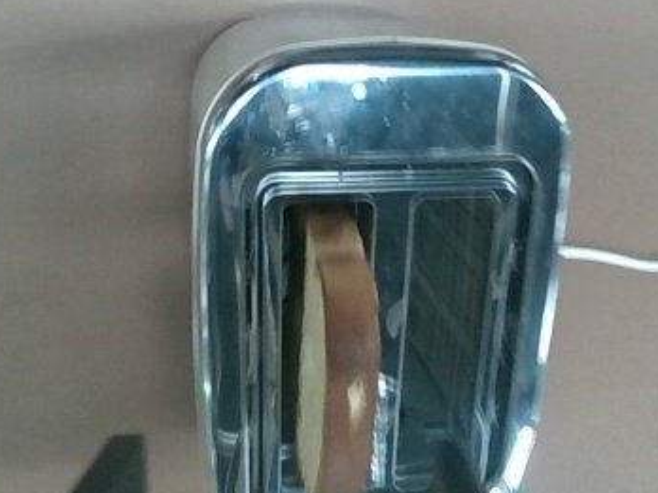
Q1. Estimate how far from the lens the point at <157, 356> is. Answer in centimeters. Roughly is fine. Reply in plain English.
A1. In camera coordinates, the point at <157, 356> has a depth of 50 centimeters.

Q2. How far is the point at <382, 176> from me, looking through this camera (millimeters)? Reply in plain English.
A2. The range from the camera to the point at <382, 176> is 286 millimeters.

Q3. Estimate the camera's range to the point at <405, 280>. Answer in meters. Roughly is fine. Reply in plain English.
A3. From where the picture was taken, the point at <405, 280> is about 0.31 meters away.

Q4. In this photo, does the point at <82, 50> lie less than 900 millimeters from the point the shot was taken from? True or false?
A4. True

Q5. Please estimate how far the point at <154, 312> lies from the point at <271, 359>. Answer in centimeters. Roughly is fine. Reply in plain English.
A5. As the crow flies, the point at <154, 312> to the point at <271, 359> is 20 centimeters.

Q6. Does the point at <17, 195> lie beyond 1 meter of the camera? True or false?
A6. False

